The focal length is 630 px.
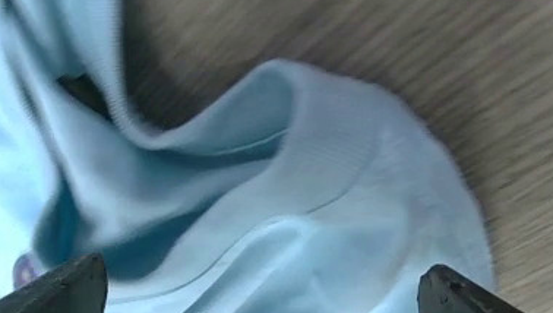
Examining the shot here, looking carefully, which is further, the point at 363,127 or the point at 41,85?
the point at 41,85

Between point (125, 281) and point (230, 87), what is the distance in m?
0.067

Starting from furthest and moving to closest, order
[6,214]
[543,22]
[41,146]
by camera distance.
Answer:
[6,214] > [41,146] > [543,22]

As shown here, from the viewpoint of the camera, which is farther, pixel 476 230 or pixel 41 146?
pixel 41 146

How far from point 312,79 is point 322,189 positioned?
0.028 meters

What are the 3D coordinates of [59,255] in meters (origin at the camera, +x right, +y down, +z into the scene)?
(-0.070, 0.032, 0.201)

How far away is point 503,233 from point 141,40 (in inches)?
4.29

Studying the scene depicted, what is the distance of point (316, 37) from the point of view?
0.157 metres

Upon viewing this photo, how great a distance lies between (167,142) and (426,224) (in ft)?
0.239

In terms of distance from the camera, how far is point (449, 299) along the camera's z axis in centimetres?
12.2

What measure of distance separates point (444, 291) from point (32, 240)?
0.136 m

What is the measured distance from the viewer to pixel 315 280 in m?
0.182

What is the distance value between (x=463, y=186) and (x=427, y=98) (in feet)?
0.081

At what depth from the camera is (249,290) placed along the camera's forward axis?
189mm

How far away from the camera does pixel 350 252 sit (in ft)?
0.574

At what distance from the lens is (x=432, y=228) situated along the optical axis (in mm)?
166

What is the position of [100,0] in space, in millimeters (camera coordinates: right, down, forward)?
(-46, -40, 167)

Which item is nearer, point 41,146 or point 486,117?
point 486,117

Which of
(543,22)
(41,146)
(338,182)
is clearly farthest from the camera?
(41,146)

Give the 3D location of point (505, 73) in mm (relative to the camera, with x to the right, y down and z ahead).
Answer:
(53, -19, 148)

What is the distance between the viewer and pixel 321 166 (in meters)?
0.159

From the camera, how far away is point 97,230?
18.9cm

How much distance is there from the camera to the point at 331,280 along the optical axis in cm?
18.0
